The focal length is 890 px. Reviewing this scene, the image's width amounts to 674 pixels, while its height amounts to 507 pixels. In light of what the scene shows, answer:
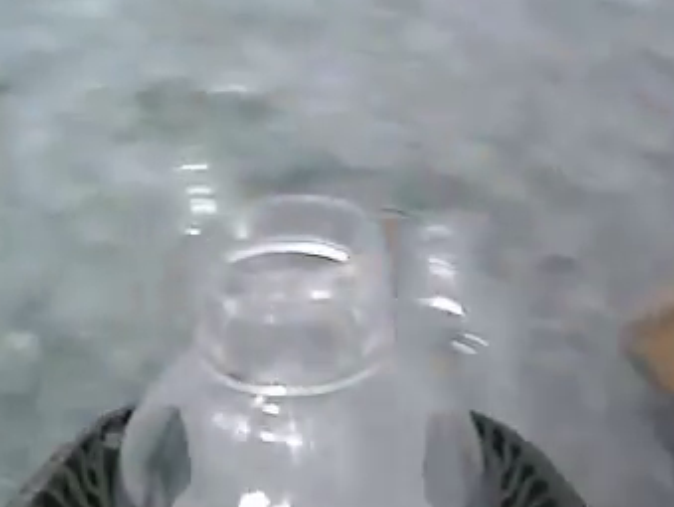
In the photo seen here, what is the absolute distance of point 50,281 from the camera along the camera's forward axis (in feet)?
0.785

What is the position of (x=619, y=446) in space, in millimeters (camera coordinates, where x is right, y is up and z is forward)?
(76, -52, 240)

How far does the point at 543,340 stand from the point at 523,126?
6.3cm

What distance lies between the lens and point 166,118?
0.832 feet

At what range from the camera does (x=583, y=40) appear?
271 millimetres

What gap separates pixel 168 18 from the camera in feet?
0.858

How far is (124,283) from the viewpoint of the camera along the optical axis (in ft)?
0.790

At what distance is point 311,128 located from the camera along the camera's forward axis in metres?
0.256

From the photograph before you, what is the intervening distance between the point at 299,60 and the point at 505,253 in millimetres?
81

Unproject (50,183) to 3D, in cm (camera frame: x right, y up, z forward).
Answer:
(-7.8, 1.9, 24.6)

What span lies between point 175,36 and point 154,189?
4.7 centimetres

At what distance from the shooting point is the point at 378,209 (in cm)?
25.1

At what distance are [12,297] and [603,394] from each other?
0.161 m

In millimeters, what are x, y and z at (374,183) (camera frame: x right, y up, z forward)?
(11, 20, 254)

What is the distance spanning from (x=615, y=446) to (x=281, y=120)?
0.424ft

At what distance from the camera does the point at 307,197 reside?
0.814ft

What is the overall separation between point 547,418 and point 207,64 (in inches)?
5.42

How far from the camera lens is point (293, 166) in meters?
0.253
